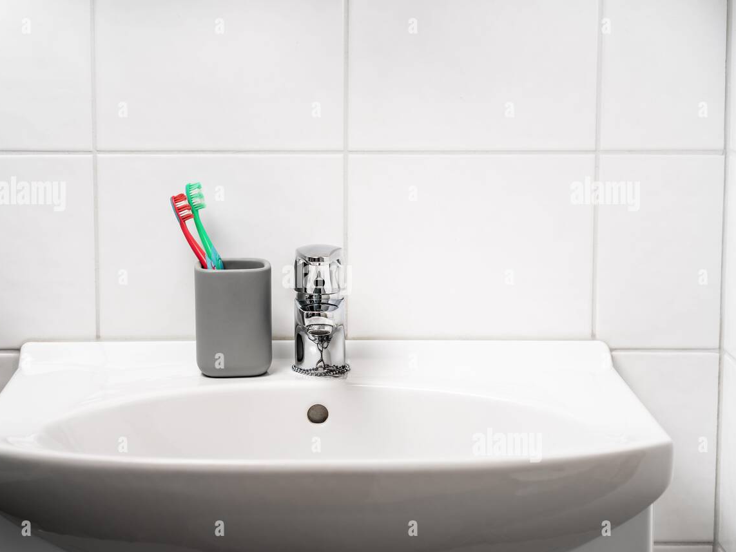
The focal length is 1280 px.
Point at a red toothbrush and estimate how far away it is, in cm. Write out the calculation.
Position in the image: (182, 219)
Edge pixels: (174, 195), (205, 269)
Apparent span = √((205 - 174)² + (269 - 195)²) = 80 px
True span ≈ 7.5 cm
Depth = focal length · true span / apparent span = 1280 · 7.5 / 80 = 120.0 cm
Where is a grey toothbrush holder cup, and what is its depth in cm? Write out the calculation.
Position in the image: (233, 318)
Edge pixels: (231, 376), (235, 259)
Apparent span = √((235 - 231)² + (376 - 259)²) = 117 px
True span ≈ 10.9 cm
Depth = focal length · true span / apparent span = 1280 · 10.9 / 117 = 119.2 cm
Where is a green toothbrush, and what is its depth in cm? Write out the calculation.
Position in the image: (202, 234)
Edge pixels: (191, 183), (216, 269)
Apparent span = √((216 - 191)² + (269 - 183)²) = 90 px
True span ≈ 8.4 cm
Depth = focal length · true span / apparent span = 1280 · 8.4 / 90 = 119.5 cm
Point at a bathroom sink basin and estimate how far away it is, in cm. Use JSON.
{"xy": [333, 471], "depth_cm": 98.8}
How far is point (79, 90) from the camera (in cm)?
123.3
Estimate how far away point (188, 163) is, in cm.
124.5
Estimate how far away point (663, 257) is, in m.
1.258
